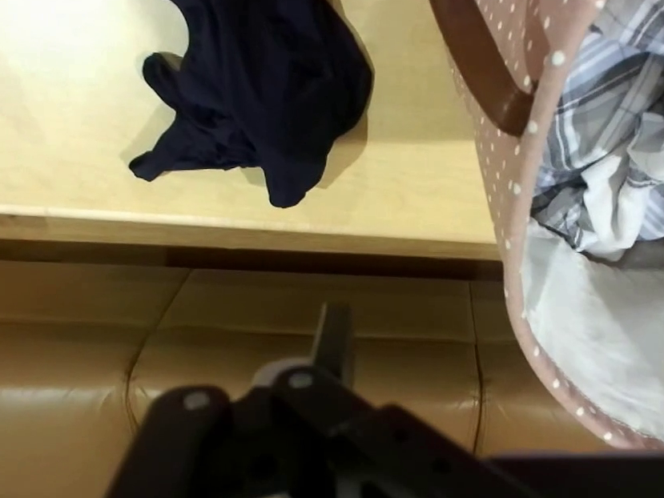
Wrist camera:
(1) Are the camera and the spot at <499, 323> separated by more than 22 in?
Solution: Yes
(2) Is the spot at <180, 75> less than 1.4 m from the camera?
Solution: Yes
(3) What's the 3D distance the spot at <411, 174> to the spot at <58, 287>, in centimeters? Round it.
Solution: 85 cm
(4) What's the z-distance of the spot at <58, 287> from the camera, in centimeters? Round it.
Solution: 126 cm
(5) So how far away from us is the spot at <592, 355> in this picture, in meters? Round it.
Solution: 0.36 m
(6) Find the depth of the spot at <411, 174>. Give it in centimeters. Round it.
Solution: 75 cm
